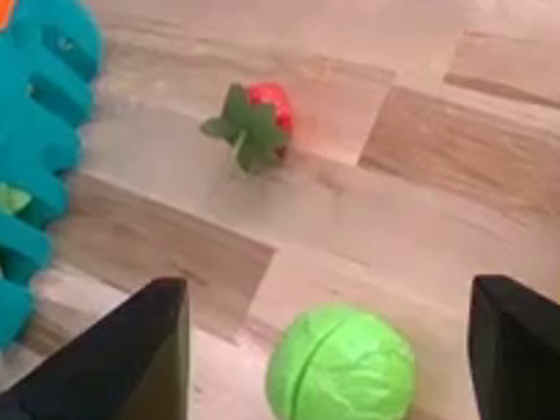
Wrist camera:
How far into the scene is the spot at (536, 341), counting from the camera? Tell me briefly.
Maybe 3.4 inches.
Need depth of the spot at (102, 122) from the camera. Tell me briefly.
Maybe 17.8 inches.
Between the spot at (12, 179) and the spot at (536, 341), how far is it? Answer in a sentence.
My estimate is 13.4 inches.
Tell me if the spot at (424, 190) is nearer to the camera than 6 inches. Reply YES or NO.
NO
The spot at (253, 199): less than 30 inches from camera? Reply YES or NO.
YES
distance camera the spot at (421, 300)
Tell me briefly.
Close to 13.4 inches.
